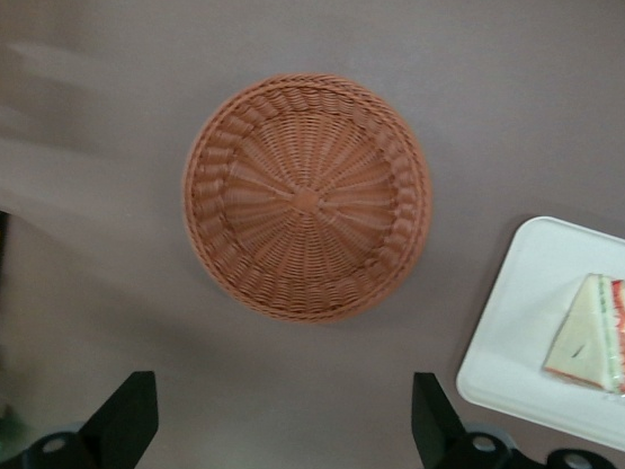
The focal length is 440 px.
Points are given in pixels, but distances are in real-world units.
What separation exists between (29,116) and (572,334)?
0.77m

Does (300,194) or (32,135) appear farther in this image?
(32,135)

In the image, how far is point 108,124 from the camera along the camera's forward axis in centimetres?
57.8

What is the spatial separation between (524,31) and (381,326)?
0.40 meters

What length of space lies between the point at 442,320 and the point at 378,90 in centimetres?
30.5

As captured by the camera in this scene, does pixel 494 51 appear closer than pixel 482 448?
No

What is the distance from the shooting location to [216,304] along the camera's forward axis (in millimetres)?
607

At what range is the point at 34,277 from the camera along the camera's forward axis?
0.63 m

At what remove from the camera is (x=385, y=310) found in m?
0.58

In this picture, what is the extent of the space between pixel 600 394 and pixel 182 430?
58.8cm

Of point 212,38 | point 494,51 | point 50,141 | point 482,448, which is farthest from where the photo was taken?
point 50,141

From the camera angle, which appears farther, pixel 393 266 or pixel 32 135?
pixel 32 135

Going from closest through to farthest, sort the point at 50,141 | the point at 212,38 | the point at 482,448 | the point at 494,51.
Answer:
the point at 482,448 < the point at 494,51 < the point at 212,38 < the point at 50,141

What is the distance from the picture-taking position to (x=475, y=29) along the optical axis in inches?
19.85

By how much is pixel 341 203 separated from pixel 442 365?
0.853 ft

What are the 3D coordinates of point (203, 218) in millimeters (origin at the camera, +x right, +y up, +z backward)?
(-135, 20, -544)

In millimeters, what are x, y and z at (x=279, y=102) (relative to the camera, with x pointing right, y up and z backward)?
(-38, 155, -514)

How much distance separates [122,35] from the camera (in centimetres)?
55.4

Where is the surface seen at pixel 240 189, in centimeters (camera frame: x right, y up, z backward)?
(-9.2, 5.7, -56.0)

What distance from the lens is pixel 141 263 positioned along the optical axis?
1.998ft

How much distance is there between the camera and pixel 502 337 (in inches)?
22.25

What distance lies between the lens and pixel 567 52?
1.630ft

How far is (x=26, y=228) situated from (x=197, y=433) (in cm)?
38.5
